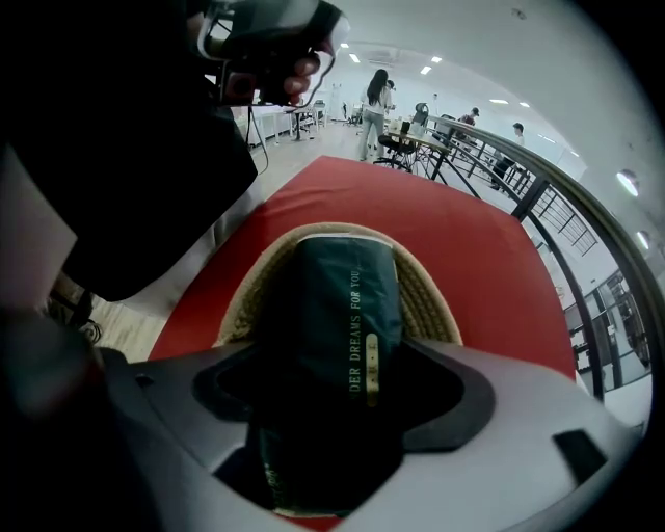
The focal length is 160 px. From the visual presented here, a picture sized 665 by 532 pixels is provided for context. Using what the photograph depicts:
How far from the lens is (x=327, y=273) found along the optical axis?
108 millimetres

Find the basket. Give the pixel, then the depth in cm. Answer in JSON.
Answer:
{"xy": [428, 302], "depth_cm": 11.2}

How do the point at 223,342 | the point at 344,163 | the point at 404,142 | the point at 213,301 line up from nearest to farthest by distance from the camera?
the point at 223,342
the point at 213,301
the point at 344,163
the point at 404,142

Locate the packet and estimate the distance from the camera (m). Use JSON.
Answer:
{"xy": [342, 311], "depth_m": 0.098}

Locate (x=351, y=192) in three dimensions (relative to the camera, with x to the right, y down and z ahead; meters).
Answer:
(0.042, -0.162, 0.347)

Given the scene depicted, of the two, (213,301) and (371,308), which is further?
(213,301)

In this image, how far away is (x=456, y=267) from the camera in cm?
23.4

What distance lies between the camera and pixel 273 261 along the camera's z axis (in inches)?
4.77

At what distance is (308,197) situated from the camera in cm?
32.4

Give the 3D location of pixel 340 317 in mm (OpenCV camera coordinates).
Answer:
(4, 36, 97)

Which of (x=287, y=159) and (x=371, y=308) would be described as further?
(x=287, y=159)

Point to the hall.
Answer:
[375,98]

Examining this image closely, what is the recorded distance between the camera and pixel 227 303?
0.180m

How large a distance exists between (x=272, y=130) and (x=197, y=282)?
445.1 cm

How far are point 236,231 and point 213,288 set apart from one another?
0.115 metres

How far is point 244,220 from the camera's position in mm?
278

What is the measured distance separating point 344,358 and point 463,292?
9.22 inches

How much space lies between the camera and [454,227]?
302mm

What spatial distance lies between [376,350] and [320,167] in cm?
48.1

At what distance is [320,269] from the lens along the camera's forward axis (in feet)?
0.359
